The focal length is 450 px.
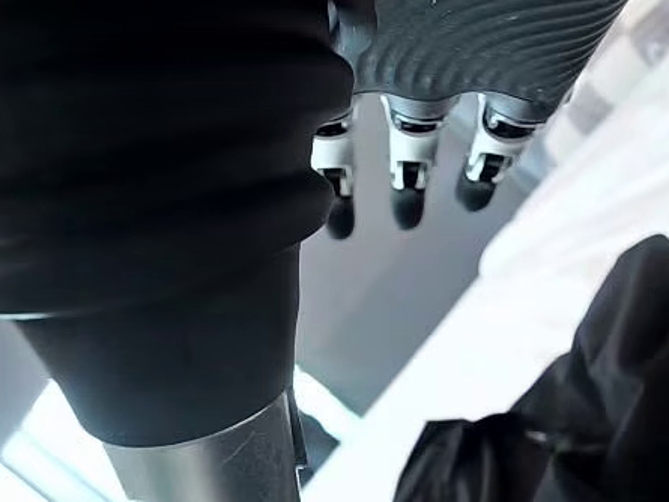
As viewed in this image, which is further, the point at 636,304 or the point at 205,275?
the point at 636,304

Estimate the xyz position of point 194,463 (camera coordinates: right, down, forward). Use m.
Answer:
(-0.024, 0.036, 0.074)

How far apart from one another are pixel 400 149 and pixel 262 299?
4.02 inches

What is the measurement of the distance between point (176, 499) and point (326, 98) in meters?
0.07

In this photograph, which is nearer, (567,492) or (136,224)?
(136,224)

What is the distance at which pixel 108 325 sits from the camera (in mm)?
61

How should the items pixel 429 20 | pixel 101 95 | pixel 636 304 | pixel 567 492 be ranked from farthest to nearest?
pixel 636 304, pixel 567 492, pixel 429 20, pixel 101 95

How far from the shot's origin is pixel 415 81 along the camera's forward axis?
103mm

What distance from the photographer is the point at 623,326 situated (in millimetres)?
184

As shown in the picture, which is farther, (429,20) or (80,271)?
(429,20)

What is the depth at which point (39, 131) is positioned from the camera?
4.8 cm

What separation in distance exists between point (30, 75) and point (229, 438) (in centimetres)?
5.7

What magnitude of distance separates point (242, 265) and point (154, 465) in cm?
4.0

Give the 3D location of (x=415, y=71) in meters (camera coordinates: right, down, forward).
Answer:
(0.017, -0.037, 0.098)

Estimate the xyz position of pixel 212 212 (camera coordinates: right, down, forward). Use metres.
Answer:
(-0.015, -0.005, 0.057)

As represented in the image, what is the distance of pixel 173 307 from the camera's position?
0.207 feet

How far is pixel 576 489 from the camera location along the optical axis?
12.3 centimetres

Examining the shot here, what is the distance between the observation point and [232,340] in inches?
2.72

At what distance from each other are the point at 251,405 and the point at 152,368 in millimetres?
18

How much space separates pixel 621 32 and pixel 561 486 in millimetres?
882

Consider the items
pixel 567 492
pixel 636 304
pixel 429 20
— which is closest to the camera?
pixel 429 20

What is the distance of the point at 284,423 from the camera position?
8.1 cm

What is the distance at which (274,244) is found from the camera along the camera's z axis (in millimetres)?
63
